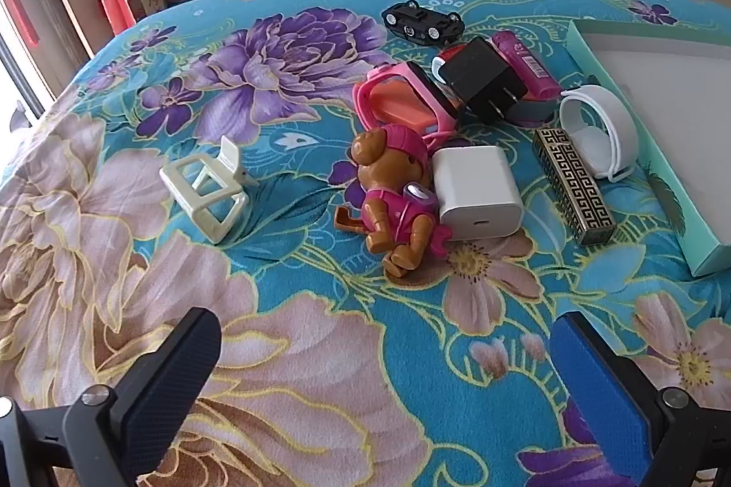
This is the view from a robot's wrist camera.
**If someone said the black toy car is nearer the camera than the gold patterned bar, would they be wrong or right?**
Wrong.

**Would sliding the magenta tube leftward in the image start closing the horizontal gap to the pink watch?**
Yes.

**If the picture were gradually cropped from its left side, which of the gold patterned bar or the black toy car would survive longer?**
The gold patterned bar.

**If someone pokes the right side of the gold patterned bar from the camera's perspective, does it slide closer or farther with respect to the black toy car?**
Closer.

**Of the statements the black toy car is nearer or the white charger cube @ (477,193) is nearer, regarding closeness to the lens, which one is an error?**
The black toy car is nearer.

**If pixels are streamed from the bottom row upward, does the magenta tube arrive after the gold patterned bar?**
Yes.

